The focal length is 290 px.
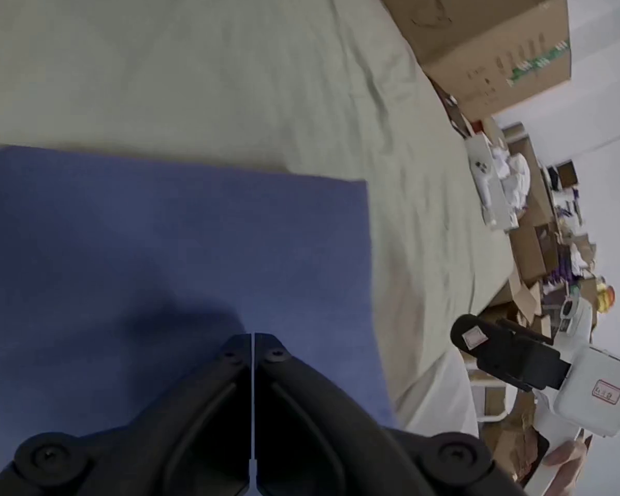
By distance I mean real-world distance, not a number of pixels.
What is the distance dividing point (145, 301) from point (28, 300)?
0.054m

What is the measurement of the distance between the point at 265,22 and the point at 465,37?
640 millimetres

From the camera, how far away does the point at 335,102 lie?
277 mm

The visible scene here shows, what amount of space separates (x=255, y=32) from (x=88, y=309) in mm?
260

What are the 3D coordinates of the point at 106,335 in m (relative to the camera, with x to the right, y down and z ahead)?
(-0.086, 0.041, 0.104)

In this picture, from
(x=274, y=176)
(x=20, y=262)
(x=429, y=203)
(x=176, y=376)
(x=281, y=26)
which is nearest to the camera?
(x=20, y=262)

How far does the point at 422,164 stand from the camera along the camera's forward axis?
0.415m

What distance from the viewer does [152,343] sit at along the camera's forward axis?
118 millimetres

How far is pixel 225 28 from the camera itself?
7.60 inches

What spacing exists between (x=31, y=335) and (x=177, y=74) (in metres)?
0.174

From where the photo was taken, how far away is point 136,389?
108mm

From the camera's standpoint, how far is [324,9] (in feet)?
1.110

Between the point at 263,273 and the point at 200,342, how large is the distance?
5.2 cm

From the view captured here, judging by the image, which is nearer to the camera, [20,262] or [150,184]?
[20,262]

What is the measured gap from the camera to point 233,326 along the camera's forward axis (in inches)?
5.78

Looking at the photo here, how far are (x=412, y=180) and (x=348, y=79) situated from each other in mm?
151

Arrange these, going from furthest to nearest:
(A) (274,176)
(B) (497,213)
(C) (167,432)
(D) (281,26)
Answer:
(B) (497,213) > (D) (281,26) > (A) (274,176) > (C) (167,432)

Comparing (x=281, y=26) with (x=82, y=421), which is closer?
(x=82, y=421)

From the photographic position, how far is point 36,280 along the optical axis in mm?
85

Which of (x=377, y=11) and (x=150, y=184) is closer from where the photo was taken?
(x=150, y=184)

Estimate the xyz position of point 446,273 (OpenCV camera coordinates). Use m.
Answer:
(0.191, 0.038, 0.390)

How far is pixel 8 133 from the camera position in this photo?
0.080 metres

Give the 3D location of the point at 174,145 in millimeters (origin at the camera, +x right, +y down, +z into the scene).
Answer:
(-76, -58, 147)
